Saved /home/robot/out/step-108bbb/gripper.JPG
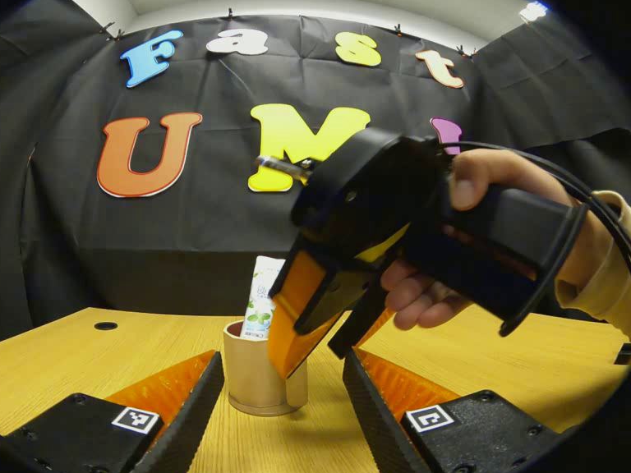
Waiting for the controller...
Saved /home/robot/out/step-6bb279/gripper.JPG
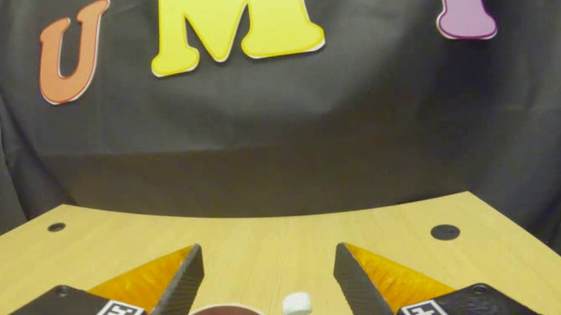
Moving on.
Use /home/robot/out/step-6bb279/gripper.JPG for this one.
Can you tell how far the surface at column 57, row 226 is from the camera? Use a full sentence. From the lens, the surface at column 57, row 226 is about 0.494 metres away.
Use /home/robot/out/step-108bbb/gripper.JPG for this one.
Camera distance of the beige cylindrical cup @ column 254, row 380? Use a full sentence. Relative to the camera, the beige cylindrical cup @ column 254, row 380 sits at a depth of 0.200 metres.
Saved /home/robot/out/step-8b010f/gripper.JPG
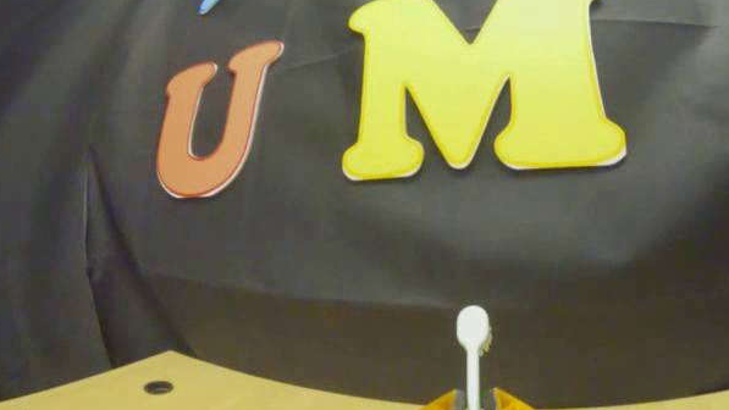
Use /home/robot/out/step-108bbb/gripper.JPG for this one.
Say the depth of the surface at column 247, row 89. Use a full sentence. Along the camera's viewing axis, the surface at column 247, row 89 is 0.631 metres out.
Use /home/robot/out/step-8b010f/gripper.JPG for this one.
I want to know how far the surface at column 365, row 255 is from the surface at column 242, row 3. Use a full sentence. The surface at column 242, row 3 lies at a distance from the surface at column 365, row 255 of about 0.627 metres.
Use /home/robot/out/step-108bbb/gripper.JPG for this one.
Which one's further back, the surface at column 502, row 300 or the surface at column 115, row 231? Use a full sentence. Measured from the camera, the farther of the surface at column 502, row 300 and the surface at column 115, row 231 is the surface at column 115, row 231.
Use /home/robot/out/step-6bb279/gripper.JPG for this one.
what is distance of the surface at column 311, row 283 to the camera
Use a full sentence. The distance between the lens and the surface at column 311, row 283 is 0.340 metres.
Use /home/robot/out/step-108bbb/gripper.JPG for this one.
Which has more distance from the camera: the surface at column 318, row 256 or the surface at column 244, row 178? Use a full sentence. Between the surface at column 244, row 178 and the surface at column 318, row 256, the object deeper in the scene is the surface at column 244, row 178.
